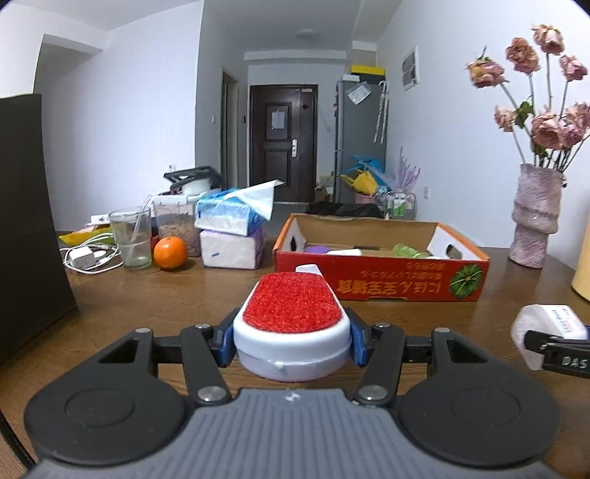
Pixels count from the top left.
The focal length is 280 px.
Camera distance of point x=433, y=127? Estimated at 158.3 cm.
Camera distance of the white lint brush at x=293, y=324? Estimated at 10.5 cm.
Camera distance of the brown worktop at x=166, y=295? Estimated at 37.9 cm.
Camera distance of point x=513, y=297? Estimated at 36.3 cm.
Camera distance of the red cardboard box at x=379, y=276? Estimated at 36.2 cm.
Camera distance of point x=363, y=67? Estimated at 266.0 cm.
